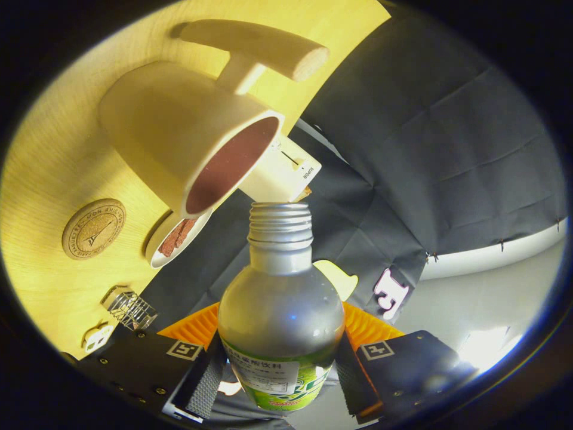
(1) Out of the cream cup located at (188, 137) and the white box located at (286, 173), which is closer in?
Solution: The closer one is the cream cup.
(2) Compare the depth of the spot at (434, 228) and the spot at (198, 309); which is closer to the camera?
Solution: Should be the spot at (198, 309).
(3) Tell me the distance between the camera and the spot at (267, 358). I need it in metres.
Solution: It's 0.064 metres away.
